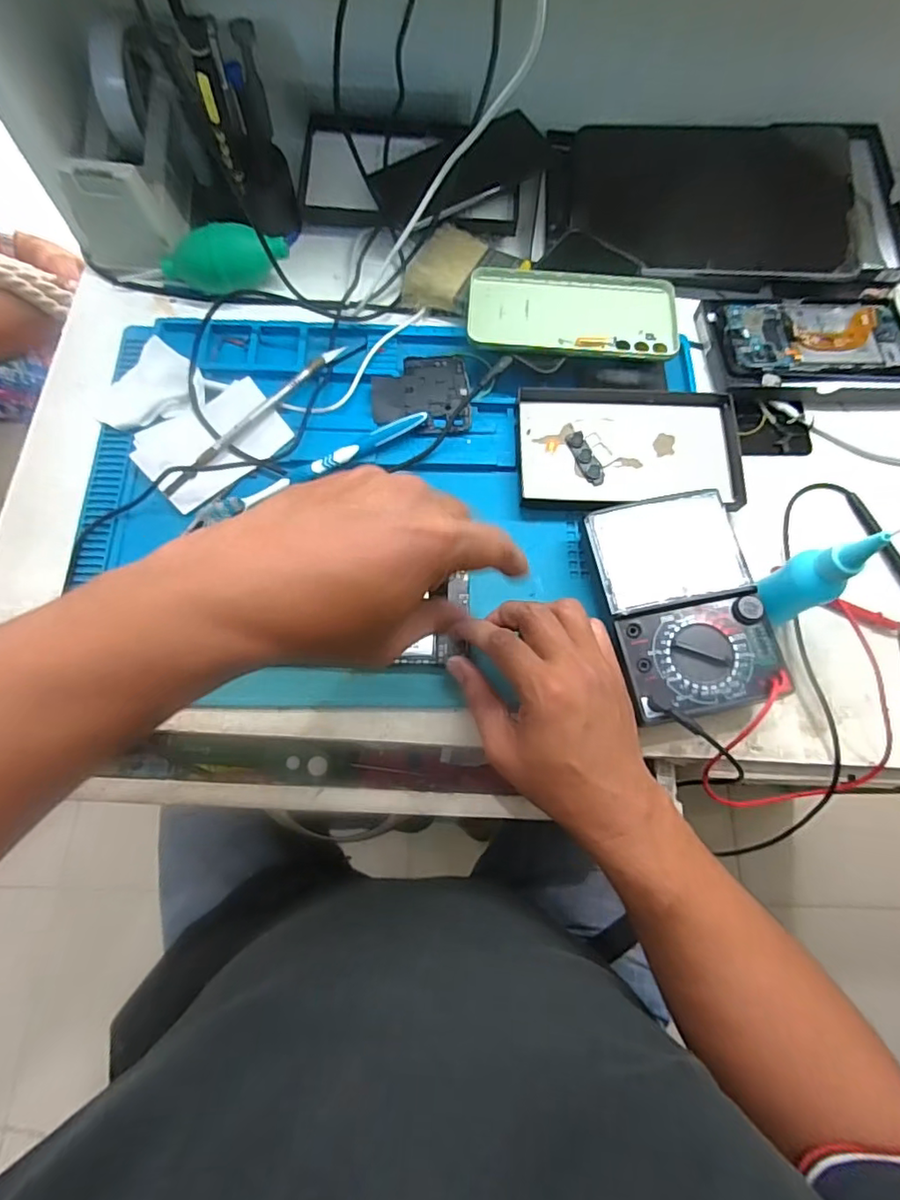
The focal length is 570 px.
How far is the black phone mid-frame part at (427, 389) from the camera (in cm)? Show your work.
Opposite edges: (370, 394), (469, 394)
Physical span across the view ≈ 8.0 cm
Span in pixels = 469 - 370 = 99 px
Depth = focal length × physical span / span in pixels = 570 × 8.0 / 99 = 46.1 cm
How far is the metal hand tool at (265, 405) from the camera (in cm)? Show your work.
Opposite edges: (196, 465), (339, 348)
Physical span across the view ≈ 14.6 cm
Span in pixels = √((339 - 196)² + (465 - 348)²) = 185 px
Depth = focal length × physical span / span in pixels = 570 × 14.6 / 185 = 45.0 cm
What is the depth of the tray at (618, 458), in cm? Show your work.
Opposite edges: (517, 448), (741, 452)
Physical span across the view ≈ 17.6 cm
Span in pixels = √((741 - 517)² + (452 - 448)²) = 224 px
Depth = focal length × physical span / span in pixels = 570 × 17.6 / 224 = 44.8 cm
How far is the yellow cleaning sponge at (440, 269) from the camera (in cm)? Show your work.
Opposite edges: (451, 225), (416, 310)
Physical span across the view ≈ 8.0 cm
Span in pixels = √((451 - 416)² + (310 - 225)²) = 92 px
Depth = focal length × physical span / span in pixels = 570 × 8.0 / 92 = 49.6 cm
